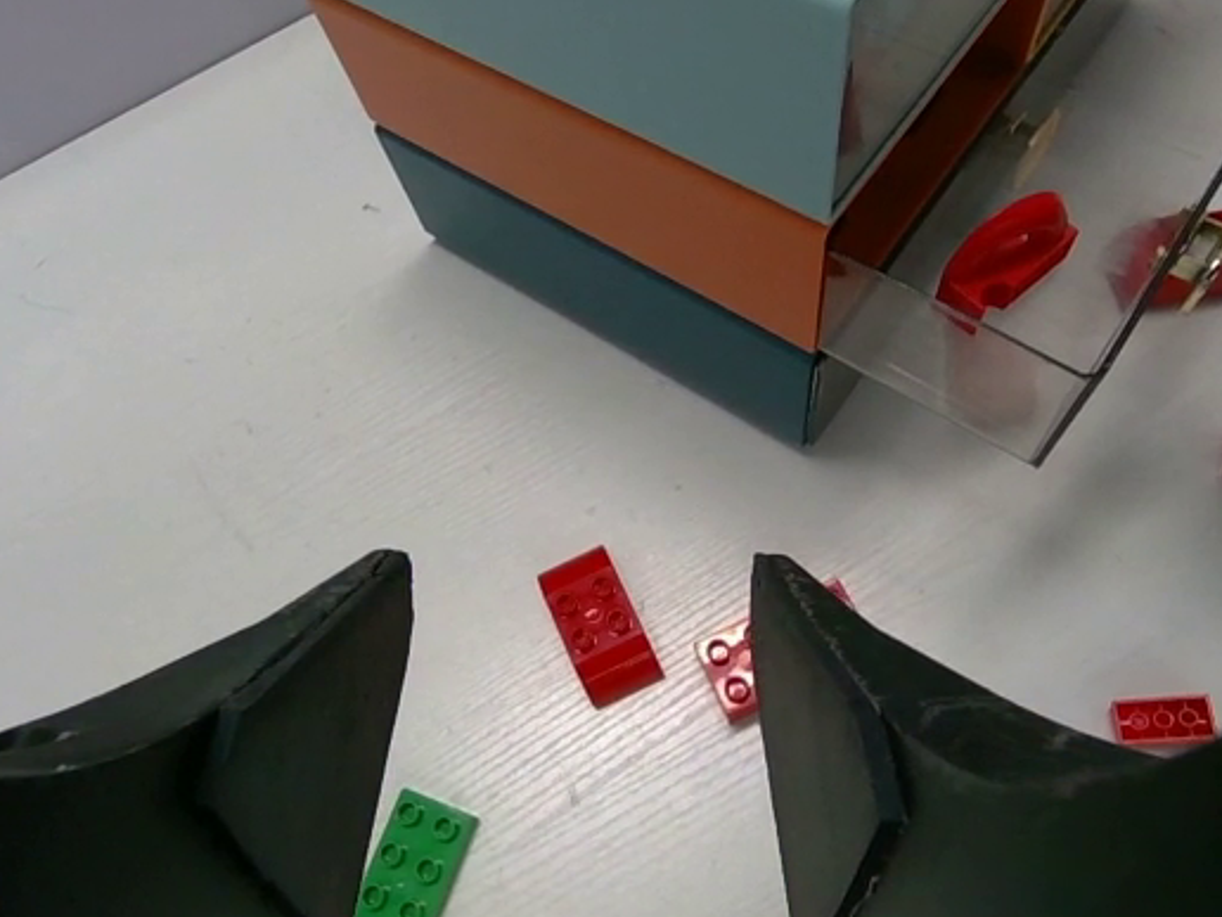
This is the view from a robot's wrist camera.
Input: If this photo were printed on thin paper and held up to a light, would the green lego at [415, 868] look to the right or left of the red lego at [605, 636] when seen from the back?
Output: Right.
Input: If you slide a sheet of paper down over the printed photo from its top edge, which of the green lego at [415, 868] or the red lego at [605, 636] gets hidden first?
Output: The red lego.
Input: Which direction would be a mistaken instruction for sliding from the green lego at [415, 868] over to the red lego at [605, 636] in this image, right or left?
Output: Left.
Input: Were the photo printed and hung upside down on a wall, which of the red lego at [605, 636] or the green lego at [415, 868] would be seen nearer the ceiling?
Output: The green lego.
